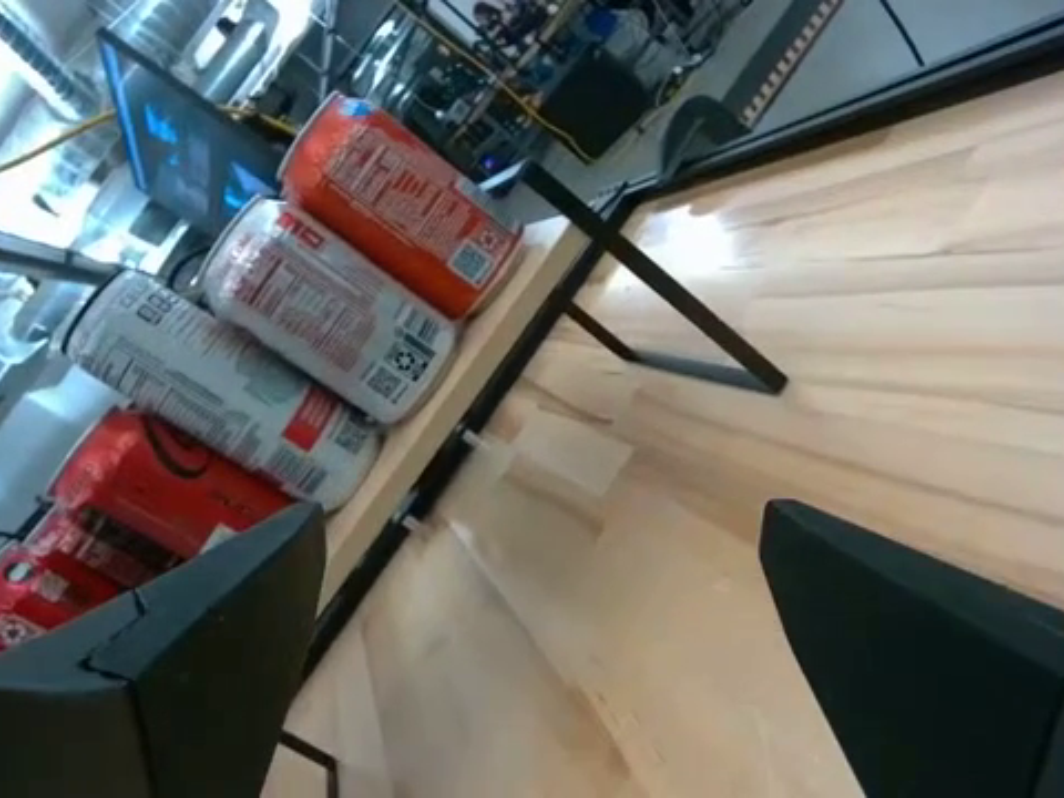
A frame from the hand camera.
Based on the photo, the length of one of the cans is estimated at 0.126 m.
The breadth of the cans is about 0.062 m.
